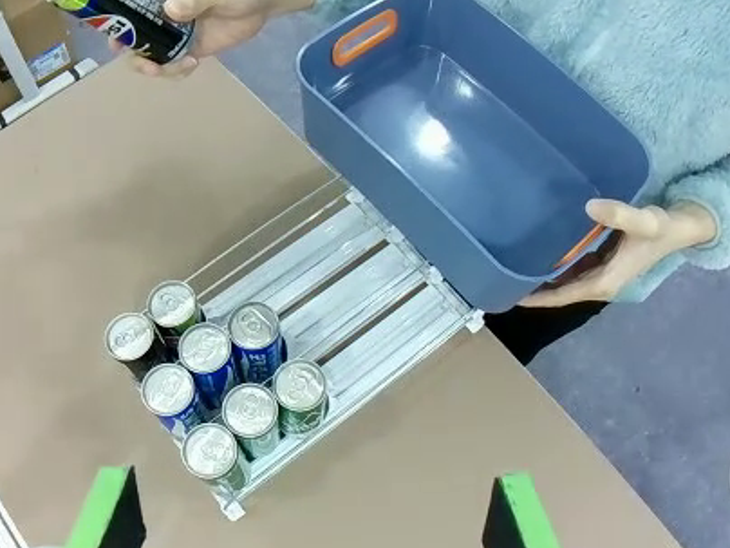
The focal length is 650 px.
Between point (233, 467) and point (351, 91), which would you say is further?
point (351, 91)

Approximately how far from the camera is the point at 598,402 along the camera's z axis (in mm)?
1726

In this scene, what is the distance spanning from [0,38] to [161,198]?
128.6cm

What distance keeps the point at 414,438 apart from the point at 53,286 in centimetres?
49.3

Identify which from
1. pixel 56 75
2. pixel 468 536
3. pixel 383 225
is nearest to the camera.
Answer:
pixel 468 536

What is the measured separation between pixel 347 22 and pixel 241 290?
362mm

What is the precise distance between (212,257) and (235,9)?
36.0cm

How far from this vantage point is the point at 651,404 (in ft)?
5.70

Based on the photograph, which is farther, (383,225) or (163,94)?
(163,94)

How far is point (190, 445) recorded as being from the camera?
56.5 cm

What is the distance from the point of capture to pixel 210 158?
872 millimetres

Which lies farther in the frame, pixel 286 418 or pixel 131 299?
pixel 131 299

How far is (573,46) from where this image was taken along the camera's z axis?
1.913 feet

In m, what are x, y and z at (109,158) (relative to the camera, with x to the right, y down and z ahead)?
(-0.360, -0.168, 0.863)

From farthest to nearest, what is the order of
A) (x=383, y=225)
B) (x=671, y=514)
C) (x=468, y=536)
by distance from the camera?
(x=671, y=514), (x=383, y=225), (x=468, y=536)

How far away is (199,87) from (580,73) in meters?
0.58

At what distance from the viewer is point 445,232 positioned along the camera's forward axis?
511 millimetres

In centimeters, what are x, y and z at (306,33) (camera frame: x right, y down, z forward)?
(-19.4, -84.9, 218.1)

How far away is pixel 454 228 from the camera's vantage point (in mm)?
497

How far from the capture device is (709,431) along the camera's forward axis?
5.644 ft

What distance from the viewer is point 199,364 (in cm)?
59.7

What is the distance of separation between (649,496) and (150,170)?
5.063ft

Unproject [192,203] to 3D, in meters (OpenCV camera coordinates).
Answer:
(-0.228, -0.095, 0.838)
